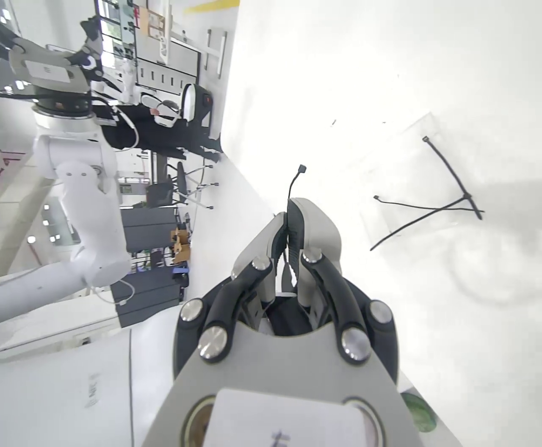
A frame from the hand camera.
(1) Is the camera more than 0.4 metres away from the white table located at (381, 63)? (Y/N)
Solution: N
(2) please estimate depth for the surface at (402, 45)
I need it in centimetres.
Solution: Maybe 20.0 centimetres.
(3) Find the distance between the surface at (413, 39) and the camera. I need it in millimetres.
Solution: 192 millimetres, roughly.
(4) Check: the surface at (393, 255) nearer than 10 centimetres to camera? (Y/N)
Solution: N
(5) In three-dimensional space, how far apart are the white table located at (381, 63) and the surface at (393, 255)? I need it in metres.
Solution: 0.223 metres
